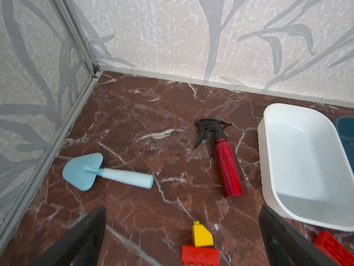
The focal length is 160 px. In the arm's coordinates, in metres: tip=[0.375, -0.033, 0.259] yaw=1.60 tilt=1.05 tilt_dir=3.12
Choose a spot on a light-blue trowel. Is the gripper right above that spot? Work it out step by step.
Light-blue trowel: at (95, 172)
Going straight down, the gripper lands at: (169, 231)
Gap right in the image: about -0.154 m
Gap up in the image: about 0.095 m
Image right, in the arm's axes = (cos(yaw), sin(yaw)) = (cos(1.60), sin(1.60)) = (-0.029, 1.000)
Image up, in the arm's axes = (-sin(yaw), cos(yaw)) = (-1.000, -0.029)
Move = gap right * image right + gap up * image up = -0.154 * (-0.029, 1.000) + 0.095 * (-1.000, -0.029) = (-0.091, -0.157) m
Target = tip + move = (0.375, -0.033) + (-0.091, -0.157) = (0.284, -0.190) m
Distance to move = sqrt((-0.091)^2 + (-0.157)^2) = 0.181 m
Lined up (within 0.02 m)? 0.181 >= 0.02, so no
